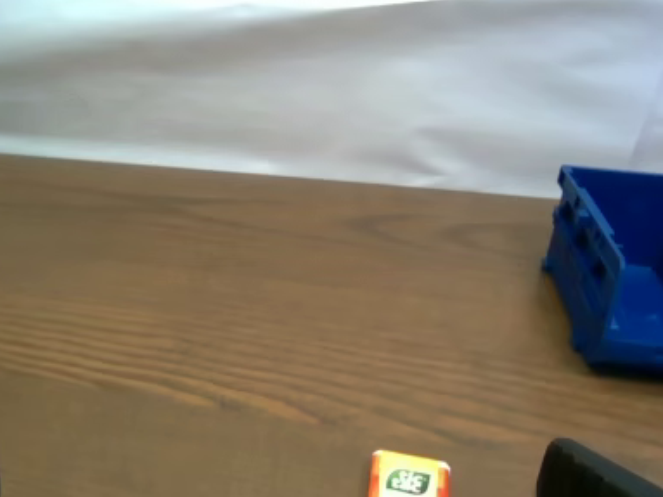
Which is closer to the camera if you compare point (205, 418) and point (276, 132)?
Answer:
point (205, 418)
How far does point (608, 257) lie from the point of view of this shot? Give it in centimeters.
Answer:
35.7
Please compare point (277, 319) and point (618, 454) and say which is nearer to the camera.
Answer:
point (618, 454)
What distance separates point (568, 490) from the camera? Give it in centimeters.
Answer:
8.8
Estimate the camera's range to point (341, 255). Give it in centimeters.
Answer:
49.2
